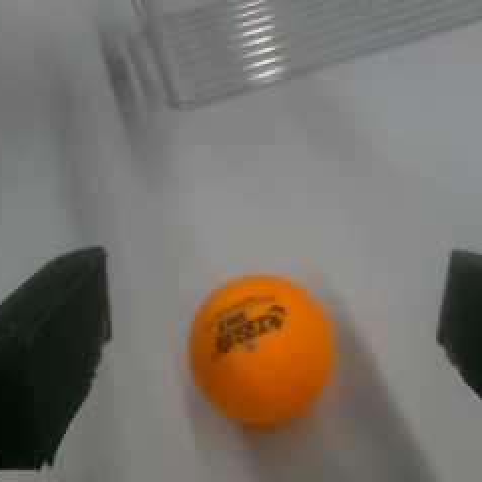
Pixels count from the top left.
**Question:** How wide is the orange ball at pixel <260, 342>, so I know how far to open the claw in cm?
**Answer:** 3.6

